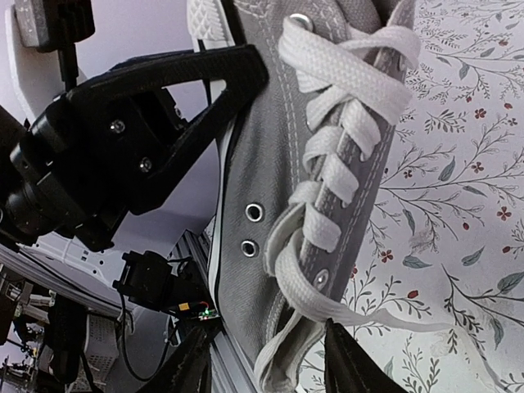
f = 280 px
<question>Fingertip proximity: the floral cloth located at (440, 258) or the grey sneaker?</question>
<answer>grey sneaker</answer>
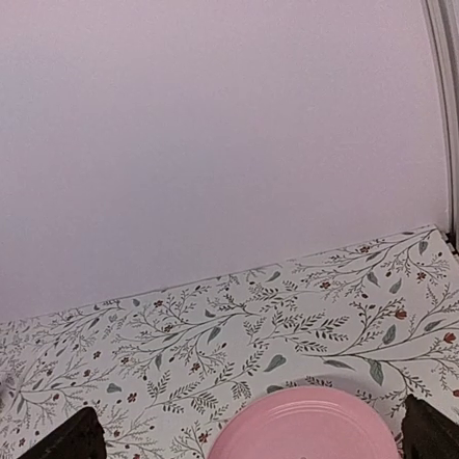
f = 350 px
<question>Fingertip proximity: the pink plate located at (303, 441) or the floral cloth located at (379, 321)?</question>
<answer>pink plate</answer>
